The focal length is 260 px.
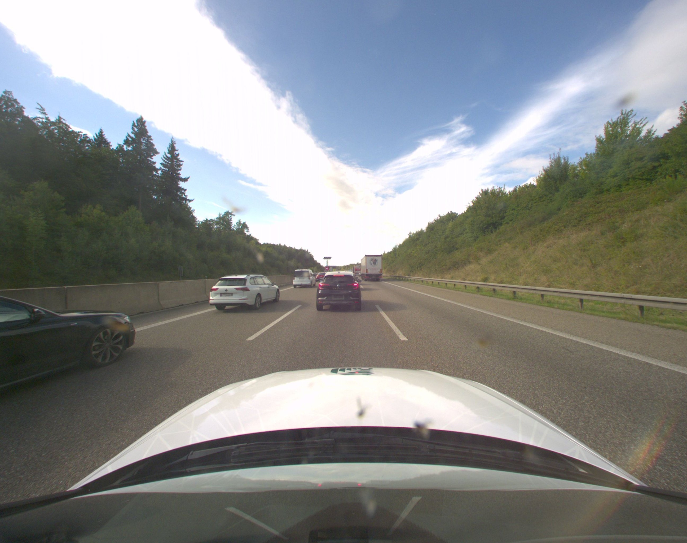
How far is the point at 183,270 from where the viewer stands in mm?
44820

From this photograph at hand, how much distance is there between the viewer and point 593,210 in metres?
21.3

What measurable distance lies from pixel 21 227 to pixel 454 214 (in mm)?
69441

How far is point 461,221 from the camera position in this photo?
53081 millimetres

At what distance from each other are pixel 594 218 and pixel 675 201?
4493 millimetres

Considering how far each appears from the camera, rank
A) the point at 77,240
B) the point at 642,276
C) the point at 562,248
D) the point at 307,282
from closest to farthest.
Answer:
the point at 642,276 < the point at 562,248 < the point at 307,282 < the point at 77,240

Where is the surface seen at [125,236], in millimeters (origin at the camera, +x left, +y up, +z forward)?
(33672, 5022, 38861)

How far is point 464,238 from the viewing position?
143 ft

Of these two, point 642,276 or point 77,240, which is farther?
point 77,240

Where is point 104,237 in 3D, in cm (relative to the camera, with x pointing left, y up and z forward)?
(3072, 399, 3237)

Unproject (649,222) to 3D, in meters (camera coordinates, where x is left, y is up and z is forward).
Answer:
(-18.25, 2.85, 15.58)

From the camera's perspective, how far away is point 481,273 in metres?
25.1

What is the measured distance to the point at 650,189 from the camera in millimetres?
19349

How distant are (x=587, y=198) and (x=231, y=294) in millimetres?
32117

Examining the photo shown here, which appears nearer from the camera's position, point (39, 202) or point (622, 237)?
point (622, 237)

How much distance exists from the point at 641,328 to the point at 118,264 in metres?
45.0

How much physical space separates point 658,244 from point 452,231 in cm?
4285

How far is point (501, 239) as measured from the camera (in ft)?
102

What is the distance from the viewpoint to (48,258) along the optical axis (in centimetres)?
2598

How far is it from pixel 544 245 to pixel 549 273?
20.5 ft

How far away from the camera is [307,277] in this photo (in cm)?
2500

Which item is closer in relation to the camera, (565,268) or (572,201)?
(565,268)

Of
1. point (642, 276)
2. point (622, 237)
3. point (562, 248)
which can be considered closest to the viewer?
point (642, 276)
